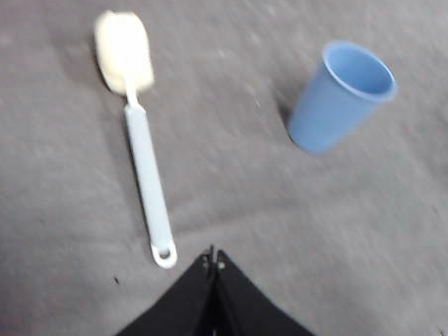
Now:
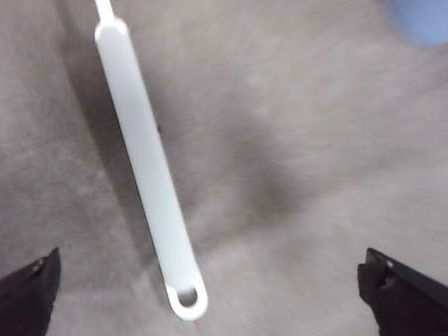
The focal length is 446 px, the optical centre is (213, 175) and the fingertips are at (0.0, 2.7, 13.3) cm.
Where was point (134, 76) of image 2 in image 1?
[146, 133]
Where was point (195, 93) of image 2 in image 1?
[176, 153]
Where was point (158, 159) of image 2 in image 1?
[155, 177]
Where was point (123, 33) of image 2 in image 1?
[143, 112]
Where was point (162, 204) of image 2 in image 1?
[156, 201]
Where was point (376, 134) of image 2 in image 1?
[277, 189]
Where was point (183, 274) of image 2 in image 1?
[163, 240]
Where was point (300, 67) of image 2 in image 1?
[238, 150]
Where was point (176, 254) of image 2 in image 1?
[161, 229]
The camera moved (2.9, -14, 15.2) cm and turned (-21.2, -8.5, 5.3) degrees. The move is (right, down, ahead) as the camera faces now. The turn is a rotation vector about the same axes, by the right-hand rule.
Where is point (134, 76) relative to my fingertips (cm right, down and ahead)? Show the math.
In image 1: (146, 133)
Lens distortion: small
Without the rotation = (146, 133) rotated by (21.2, 8.5, -5.3) degrees = (198, -42)
Disparity in y = -42 - 76 = -118 px
Pixels from centre = -42 - 175 = -217 px
Depth = (focal length * move down - pixels from centre * move ahead) / disparity = (446 * (-14) - (-217) * 15.2) / (-118) = (-6244 - (-3298.4)) / (-118) = -2945.6 / (-118) = 25.0 cm
Right of the camera = (x - centre x) * depth / focal length = (134 - 213) * 25.0 / 446 = -4.4 cm
Down from the camera = (y - centre y) * depth / focal length = (76 - 175) * 25.0 / 446 = -5.5 cm
From the fingertips = (right, down, depth) - fingertips = (-4.4, -5.5, 25.0) - (0.0, 2.7, 13.3) = (-4.4, -8.2, 11.7) cm
Would closing now pinch that exact spot? no
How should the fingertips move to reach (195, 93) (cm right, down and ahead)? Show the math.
In image 1: (176, 153)
Lens distortion: small
Without the rotation = (176, 153) rotated by (21.2, 8.5, -5.3) degrees = (232, -23)
Disparity in y = -23 - 93 = -116 px
Pixels from centre = -23 - 175 = -198 px
Depth = (focal length * move down - pixels from centre * move ahead) / disparity = (446 * (-14) - (-198) * 15.2) / (-116) = (-6244 - (-3009.6)) / (-116) = -3234.4 / (-116) = 27.9 cm
Right of the camera = (x - centre x) * depth / focal length = (195 - 213) * 27.9 / 446 = -1.1 cm
Down from the camera = (y - centre y) * depth / focal length = (93 - 175) * 27.9 / 446 = -5.1 cm
From the fingertips = (right, down, depth) - fingertips = (-1.1, -5.1, 27.9) - (0.0, 2.7, 13.3) = (-1.1, -7.8, 14.6) cm
Would closing now pinch that exact spot? no
